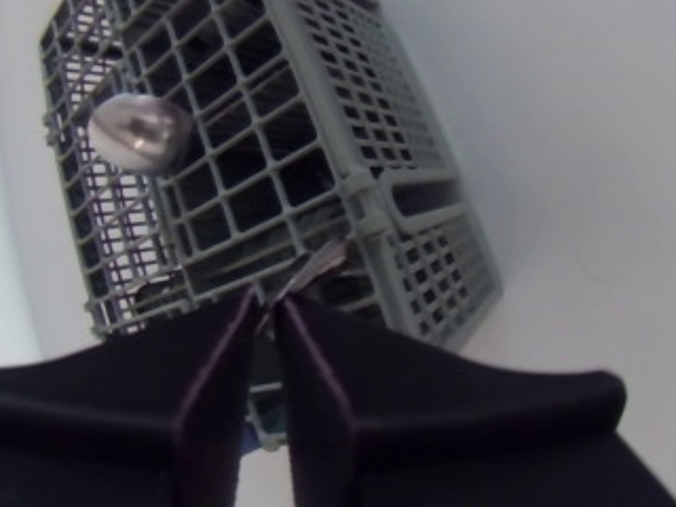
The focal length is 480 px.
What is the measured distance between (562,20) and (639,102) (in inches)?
2.05

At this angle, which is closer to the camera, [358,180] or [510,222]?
[358,180]

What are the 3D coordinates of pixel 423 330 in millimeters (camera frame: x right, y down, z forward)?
(26, 24, 145)

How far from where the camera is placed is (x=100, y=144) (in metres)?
0.137

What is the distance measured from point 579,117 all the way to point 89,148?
225mm

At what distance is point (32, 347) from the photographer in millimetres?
498

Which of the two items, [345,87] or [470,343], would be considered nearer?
[345,87]

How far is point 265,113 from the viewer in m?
0.137

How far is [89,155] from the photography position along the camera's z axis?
0.632 ft

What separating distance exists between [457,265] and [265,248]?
7.8cm

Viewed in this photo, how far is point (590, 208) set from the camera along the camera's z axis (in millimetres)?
199

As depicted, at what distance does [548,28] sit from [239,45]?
14.8cm

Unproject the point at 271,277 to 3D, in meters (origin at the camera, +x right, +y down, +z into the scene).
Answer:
(-0.020, 0.007, 0.144)

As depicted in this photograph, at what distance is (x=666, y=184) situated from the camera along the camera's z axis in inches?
7.04

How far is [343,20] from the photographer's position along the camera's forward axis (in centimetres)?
17.6

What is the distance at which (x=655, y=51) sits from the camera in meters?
0.169

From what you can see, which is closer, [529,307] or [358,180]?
[358,180]

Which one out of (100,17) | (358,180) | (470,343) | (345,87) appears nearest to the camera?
(358,180)

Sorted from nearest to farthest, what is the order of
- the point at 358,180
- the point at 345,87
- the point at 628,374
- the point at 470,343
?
the point at 358,180
the point at 345,87
the point at 628,374
the point at 470,343

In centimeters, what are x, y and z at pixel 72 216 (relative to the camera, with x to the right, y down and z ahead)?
(-12.3, -1.4, 19.9)

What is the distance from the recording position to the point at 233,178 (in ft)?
0.489

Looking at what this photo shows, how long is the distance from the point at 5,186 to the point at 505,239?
1.926 ft
